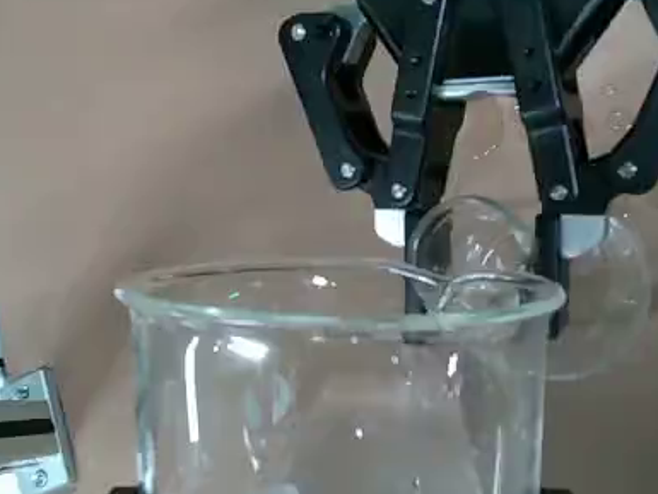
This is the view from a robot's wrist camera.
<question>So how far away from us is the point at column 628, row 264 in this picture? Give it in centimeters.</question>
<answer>33.2 cm.</answer>
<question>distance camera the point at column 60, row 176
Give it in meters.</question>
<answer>0.494 m.</answer>
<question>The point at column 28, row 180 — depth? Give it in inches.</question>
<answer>19.9 in.</answer>
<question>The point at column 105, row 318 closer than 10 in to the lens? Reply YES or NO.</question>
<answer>NO.</answer>
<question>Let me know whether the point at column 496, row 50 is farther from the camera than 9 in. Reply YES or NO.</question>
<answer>NO.</answer>
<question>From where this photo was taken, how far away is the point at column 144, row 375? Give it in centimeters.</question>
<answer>13.5 cm.</answer>
